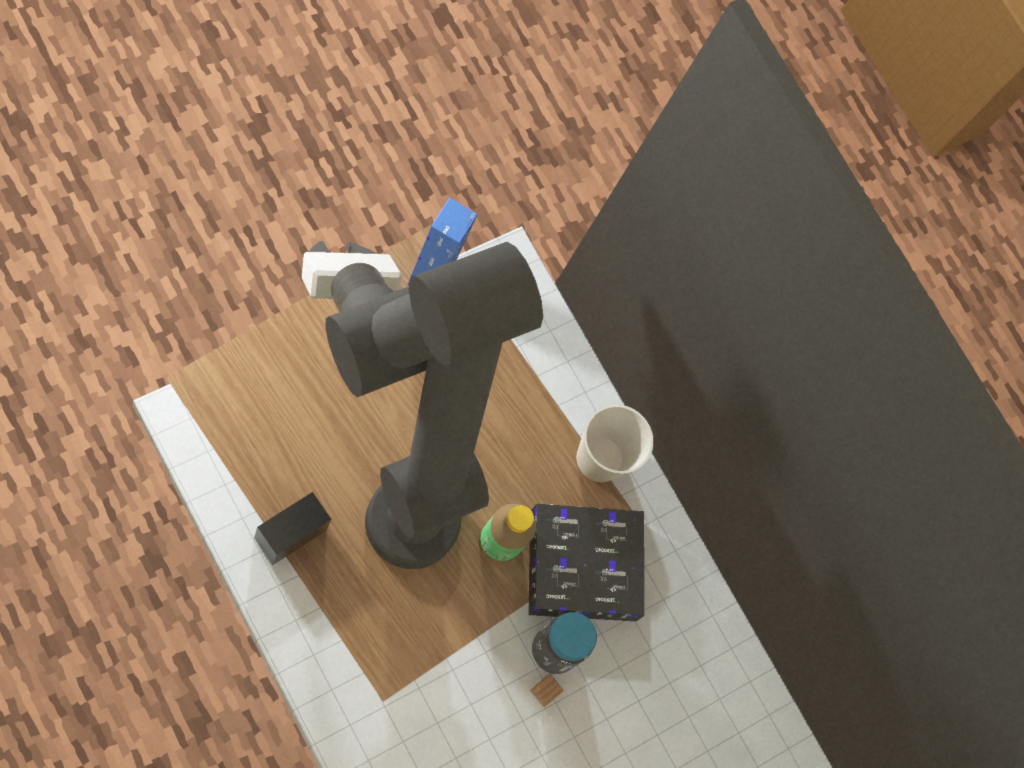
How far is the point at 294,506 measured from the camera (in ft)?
6.838

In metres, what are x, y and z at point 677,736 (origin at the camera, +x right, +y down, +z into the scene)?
(0.203, 0.432, 2.152)

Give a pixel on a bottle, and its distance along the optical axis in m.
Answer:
(507, 533), 2.078 m

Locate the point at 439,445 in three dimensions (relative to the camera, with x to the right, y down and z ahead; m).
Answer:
(-0.075, 0.064, 1.826)

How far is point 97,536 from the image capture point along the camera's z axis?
278.2 cm

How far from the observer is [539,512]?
2.163 metres

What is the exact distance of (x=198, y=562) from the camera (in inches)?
110.29

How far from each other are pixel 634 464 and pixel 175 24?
138.0cm

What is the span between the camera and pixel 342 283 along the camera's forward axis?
6.106 feet

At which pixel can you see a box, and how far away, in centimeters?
(445,237), 209.2 centimeters

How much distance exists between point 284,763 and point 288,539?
78.2cm

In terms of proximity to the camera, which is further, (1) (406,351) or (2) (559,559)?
(2) (559,559)

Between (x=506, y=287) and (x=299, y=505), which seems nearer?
(x=506, y=287)

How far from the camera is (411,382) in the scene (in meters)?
2.224

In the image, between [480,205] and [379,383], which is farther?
[480,205]

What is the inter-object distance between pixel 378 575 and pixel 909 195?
5.175ft

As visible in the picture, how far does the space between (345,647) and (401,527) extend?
0.632 ft

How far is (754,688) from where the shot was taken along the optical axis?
2.191 meters

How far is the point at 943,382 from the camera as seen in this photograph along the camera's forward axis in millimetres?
1906
